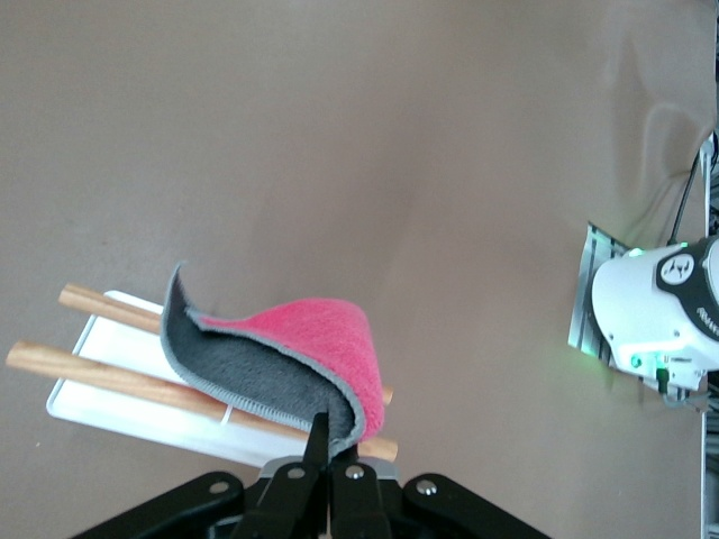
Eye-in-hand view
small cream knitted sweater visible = false
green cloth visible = false
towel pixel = (282,359)
